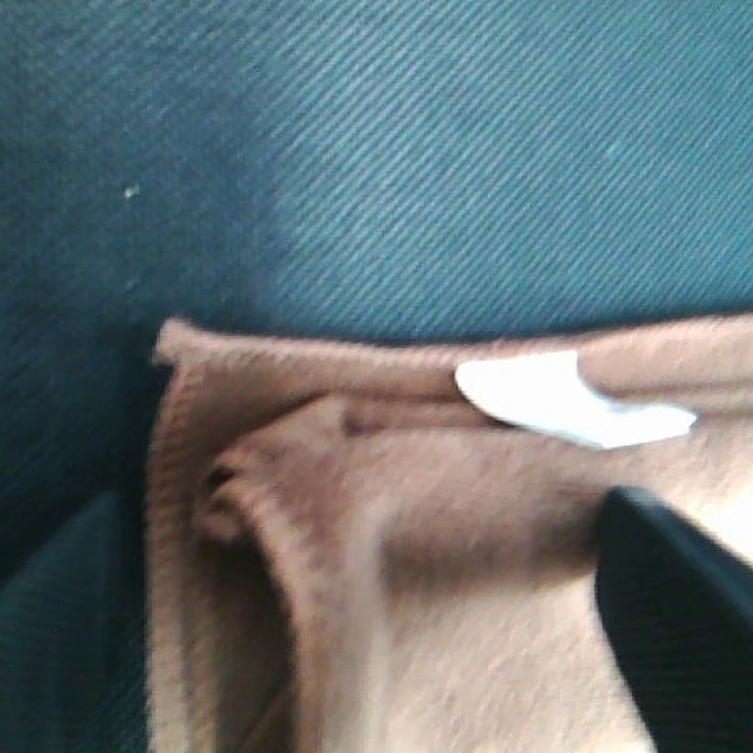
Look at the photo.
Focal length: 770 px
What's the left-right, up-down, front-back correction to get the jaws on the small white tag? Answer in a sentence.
The hand-frame displacement from the fingertips to the small white tag is 41 millimetres to the right, 11 millimetres up and 20 millimetres forward.

